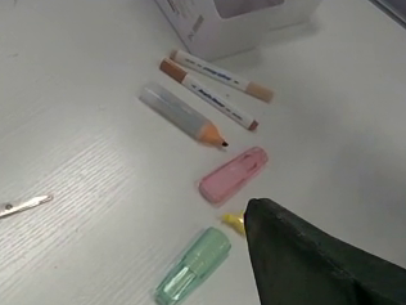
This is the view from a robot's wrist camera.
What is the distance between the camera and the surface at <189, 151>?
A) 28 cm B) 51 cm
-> B
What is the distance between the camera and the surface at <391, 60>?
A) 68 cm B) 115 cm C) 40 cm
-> A
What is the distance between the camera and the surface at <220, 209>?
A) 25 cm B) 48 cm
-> B
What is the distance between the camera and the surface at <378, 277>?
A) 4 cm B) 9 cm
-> B
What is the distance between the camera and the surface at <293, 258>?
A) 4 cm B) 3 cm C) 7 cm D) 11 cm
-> D
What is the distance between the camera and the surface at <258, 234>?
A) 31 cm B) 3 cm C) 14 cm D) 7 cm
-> C
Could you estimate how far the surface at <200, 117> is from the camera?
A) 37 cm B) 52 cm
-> B
